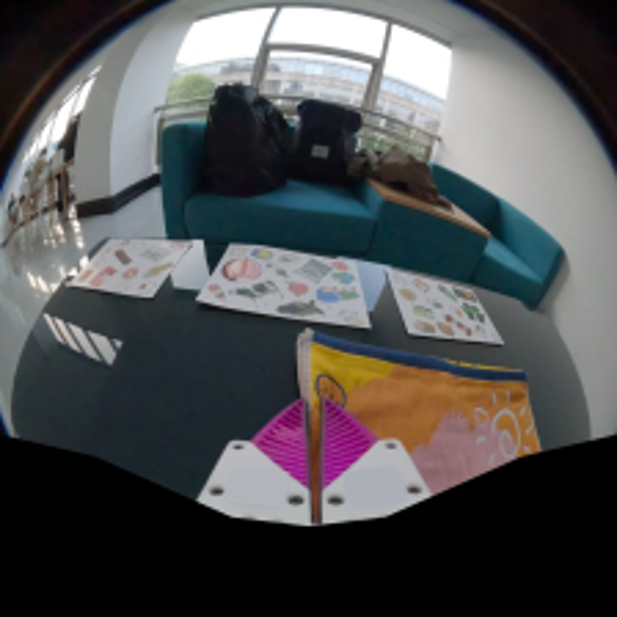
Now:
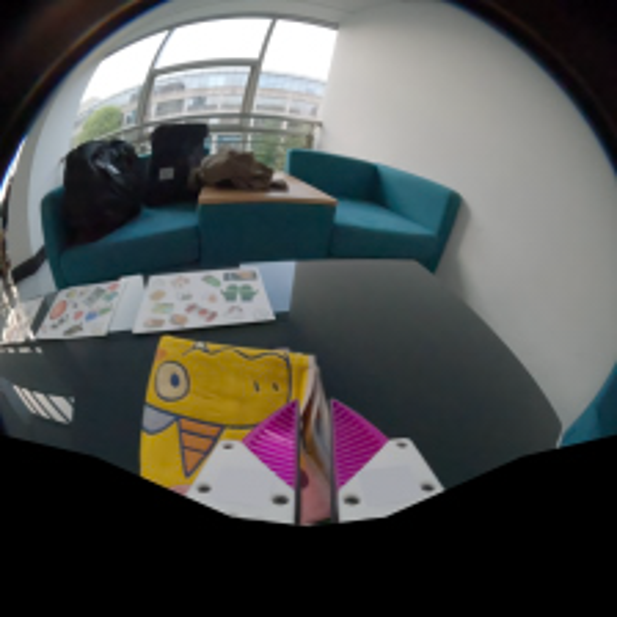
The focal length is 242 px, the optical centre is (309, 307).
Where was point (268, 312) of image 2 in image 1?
[497, 337]
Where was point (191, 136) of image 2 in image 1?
[347, 121]
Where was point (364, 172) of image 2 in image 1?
[489, 202]
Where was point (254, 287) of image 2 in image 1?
[480, 310]
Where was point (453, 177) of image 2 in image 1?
[560, 234]
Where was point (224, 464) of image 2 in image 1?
on the gripper
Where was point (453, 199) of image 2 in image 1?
[560, 254]
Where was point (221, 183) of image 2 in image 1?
[396, 183]
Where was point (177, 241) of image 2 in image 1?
[352, 228]
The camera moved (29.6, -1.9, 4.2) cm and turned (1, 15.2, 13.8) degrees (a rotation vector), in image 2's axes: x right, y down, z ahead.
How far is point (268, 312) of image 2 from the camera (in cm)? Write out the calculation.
In image 1: (497, 337)
Lens distortion: too large to triangulate
Estimated depth ≈ 35.2 cm
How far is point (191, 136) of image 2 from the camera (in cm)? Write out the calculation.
In image 1: (347, 121)
Lens distortion: too large to triangulate
Estimated depth ≈ 80.2 cm
